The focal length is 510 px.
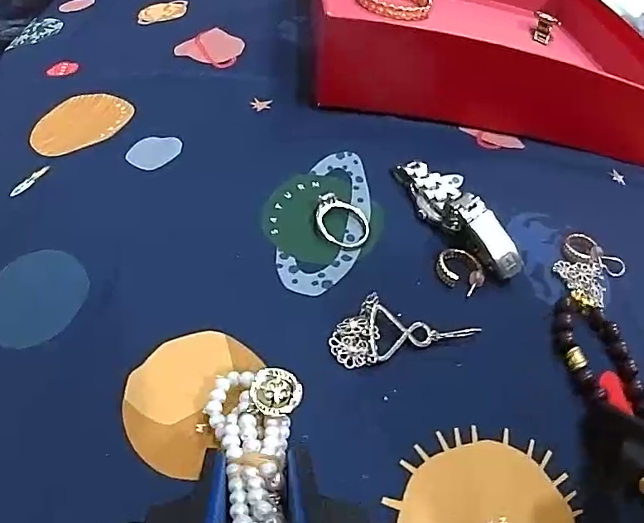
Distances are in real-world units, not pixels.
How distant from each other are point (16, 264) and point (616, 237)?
0.258 meters

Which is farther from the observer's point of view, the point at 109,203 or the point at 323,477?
the point at 109,203

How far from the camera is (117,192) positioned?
190 mm

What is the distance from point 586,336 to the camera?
0.174m

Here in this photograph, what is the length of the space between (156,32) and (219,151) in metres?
0.143

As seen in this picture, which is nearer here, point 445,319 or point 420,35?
point 445,319

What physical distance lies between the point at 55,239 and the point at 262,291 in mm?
82

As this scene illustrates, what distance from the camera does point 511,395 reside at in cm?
15.4

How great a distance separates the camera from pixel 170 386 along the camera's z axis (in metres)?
0.140

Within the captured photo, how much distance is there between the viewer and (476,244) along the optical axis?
7.28 inches

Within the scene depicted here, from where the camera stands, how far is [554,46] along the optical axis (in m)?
0.360

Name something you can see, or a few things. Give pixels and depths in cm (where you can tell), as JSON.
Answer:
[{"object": "red cardboard tray", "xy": [469, 66], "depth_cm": 22.0}, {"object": "white pearl bracelet", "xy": [255, 454]}]

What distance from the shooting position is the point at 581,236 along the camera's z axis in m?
0.210

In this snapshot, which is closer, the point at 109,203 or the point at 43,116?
the point at 109,203

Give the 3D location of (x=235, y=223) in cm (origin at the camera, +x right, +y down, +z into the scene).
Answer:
(-3.2, -1.4, 18.6)

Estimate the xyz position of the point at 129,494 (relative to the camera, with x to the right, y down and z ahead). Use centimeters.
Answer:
(-5.0, 6.1, 11.7)

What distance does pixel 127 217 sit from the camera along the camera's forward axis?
7.16 inches

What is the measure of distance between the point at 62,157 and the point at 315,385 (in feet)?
0.496
